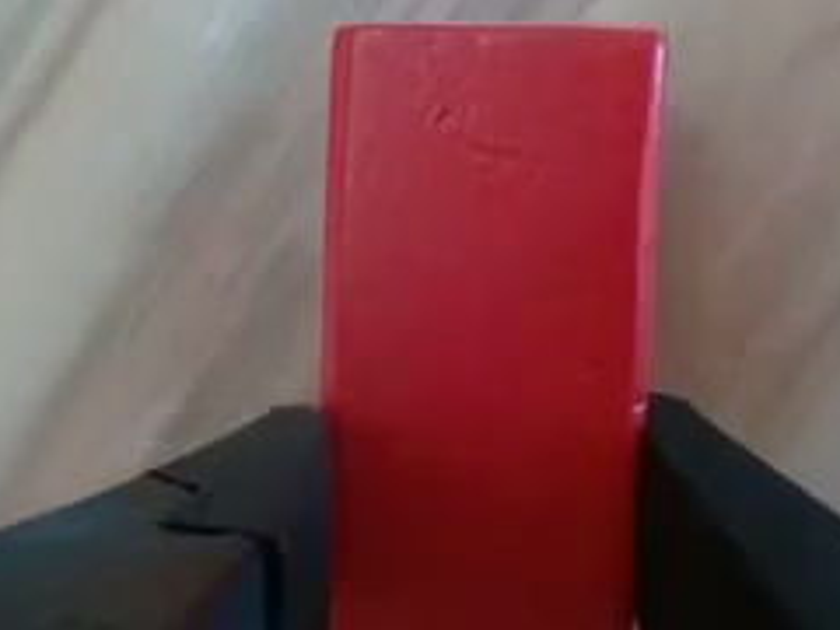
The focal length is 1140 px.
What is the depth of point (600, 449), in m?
0.098
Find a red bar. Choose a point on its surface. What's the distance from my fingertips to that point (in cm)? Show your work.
Where the fingertips would meet: at (469, 468), depth: about 11.0 cm
Red bar: at (495, 295), depth: about 9.7 cm
Forward = object depth - fingertip depth = 9.7 - 11.0 = -1.3 cm
Right of the fingertips: about 0.1 cm
Down from the fingertips: about -1.7 cm
Straight-line distance = sqrt(forward^2 + right^2 + down^2) = sqrt((-1.3)^2 + 0.1^2 + (-1.7)^2) = 2.1 cm
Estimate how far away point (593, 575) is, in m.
0.098
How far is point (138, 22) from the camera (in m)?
0.137
